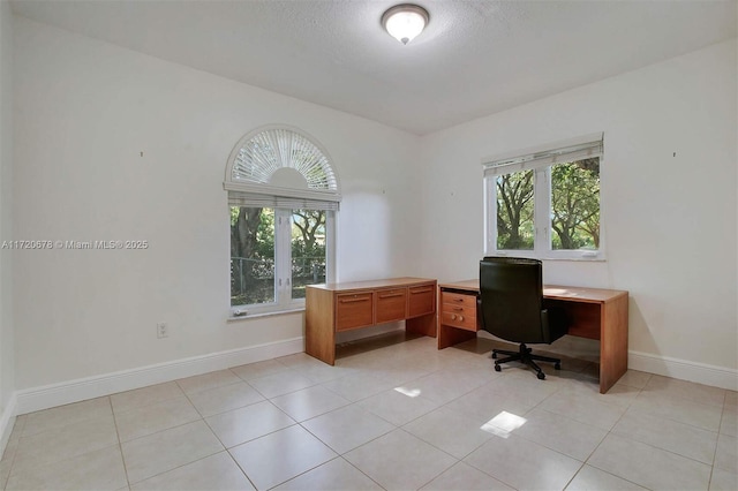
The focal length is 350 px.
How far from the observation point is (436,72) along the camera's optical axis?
3.11 meters

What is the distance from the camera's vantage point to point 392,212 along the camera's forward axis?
4645 millimetres

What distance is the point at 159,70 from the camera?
2.90 meters

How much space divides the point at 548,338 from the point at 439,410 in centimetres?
116

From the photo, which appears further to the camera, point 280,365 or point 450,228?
point 450,228

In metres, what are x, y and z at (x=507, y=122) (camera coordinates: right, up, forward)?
(1.57, 1.38, 3.98)

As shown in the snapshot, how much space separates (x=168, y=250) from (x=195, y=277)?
0.31 m

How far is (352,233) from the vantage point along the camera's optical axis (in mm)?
4191

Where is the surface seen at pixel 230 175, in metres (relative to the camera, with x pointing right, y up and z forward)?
(-1.28, 0.64, 3.25)

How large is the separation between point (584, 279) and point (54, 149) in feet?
14.8

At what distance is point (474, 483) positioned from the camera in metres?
1.65

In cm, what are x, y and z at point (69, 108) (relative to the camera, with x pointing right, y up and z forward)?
(-215, 98, 254)

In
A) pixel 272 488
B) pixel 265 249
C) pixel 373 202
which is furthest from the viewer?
pixel 373 202

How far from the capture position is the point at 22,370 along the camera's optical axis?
7.78 ft

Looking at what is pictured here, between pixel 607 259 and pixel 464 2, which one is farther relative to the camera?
pixel 607 259

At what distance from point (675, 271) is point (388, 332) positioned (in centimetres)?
291

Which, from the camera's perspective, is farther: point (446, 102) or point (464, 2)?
point (446, 102)

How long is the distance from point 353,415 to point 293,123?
111 inches

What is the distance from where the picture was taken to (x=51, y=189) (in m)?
2.47

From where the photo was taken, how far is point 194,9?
7.55 feet

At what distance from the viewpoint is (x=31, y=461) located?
1820mm

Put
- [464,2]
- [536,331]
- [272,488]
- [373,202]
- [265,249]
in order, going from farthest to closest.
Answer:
[373,202] > [265,249] > [536,331] > [464,2] > [272,488]

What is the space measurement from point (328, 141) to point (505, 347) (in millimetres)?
3017
